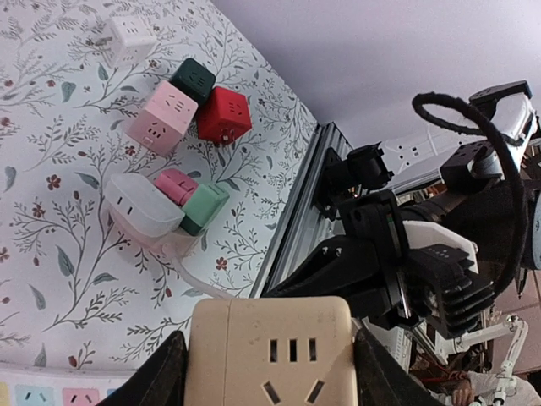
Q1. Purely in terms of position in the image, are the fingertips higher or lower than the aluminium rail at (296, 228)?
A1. lower

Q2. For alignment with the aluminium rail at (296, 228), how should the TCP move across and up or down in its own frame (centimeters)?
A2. right: 4.8 cm, then down: 16.9 cm

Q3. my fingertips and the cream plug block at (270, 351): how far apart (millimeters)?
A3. 11 mm

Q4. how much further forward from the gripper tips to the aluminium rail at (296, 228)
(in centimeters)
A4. 37.0 cm

